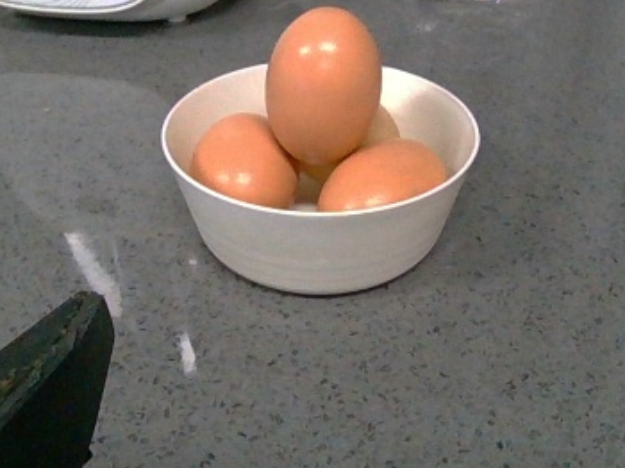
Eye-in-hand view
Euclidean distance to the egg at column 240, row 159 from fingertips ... 6.8 inches
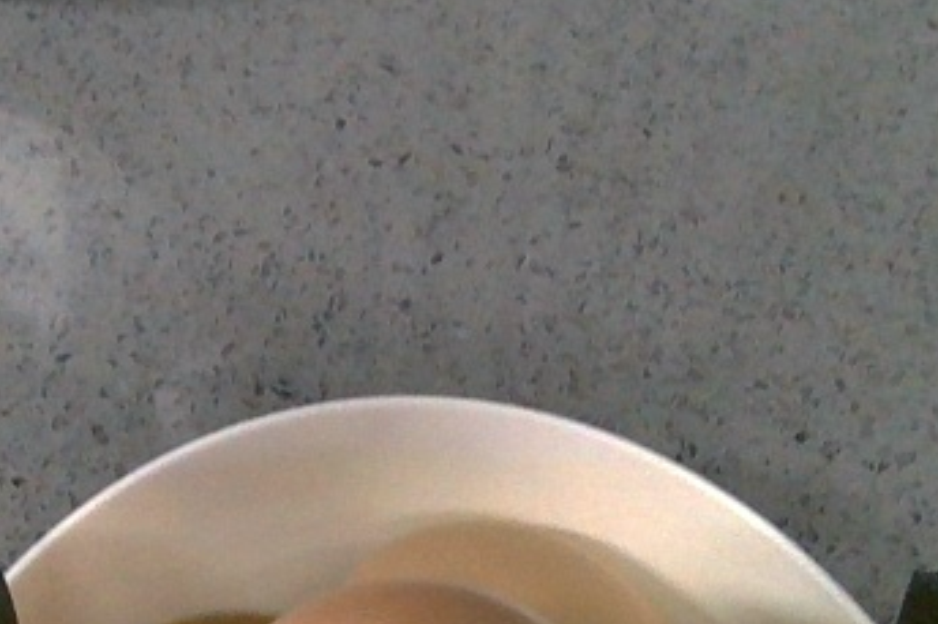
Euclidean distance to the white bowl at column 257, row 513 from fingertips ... 1.9 inches
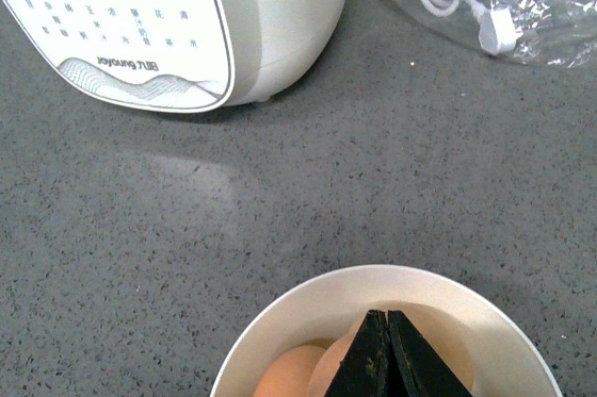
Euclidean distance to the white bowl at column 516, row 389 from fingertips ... 3.3 inches
